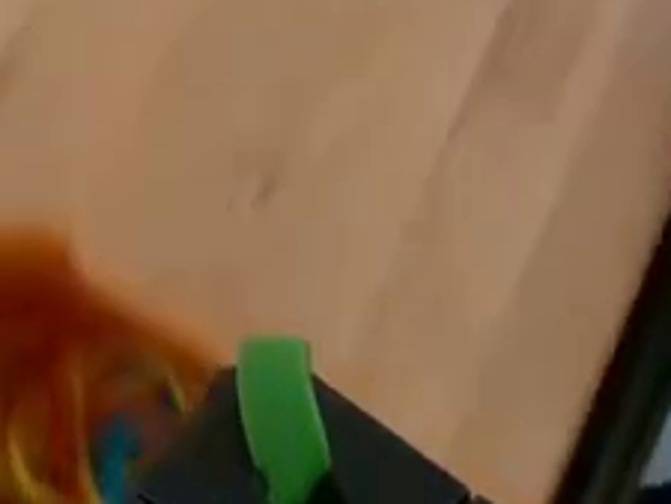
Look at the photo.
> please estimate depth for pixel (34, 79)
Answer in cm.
about 27.4 cm
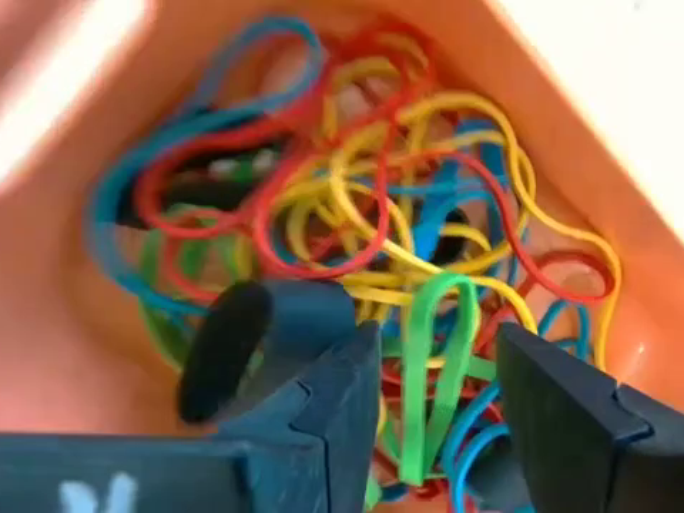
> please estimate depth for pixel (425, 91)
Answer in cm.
about 11.8 cm
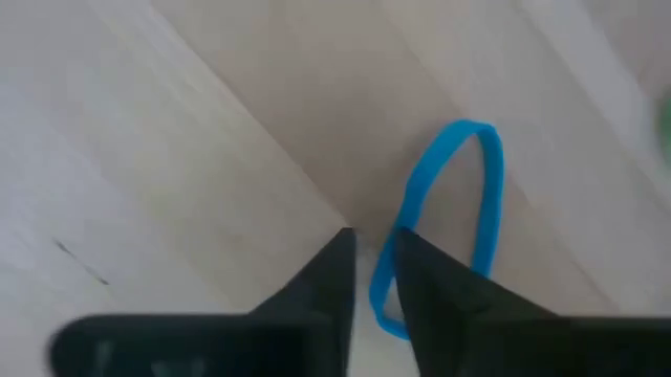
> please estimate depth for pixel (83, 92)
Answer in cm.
about 8.8 cm
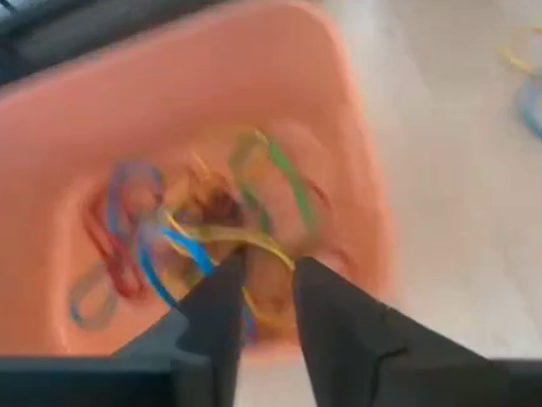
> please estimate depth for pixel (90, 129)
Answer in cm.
about 22.2 cm
